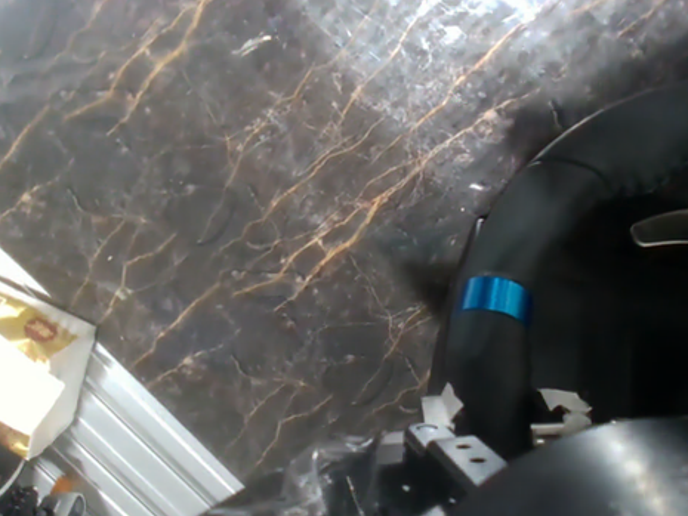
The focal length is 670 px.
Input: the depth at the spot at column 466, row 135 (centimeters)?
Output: ~37.2cm.
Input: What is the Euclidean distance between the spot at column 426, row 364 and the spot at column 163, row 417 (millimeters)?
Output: ~194mm.
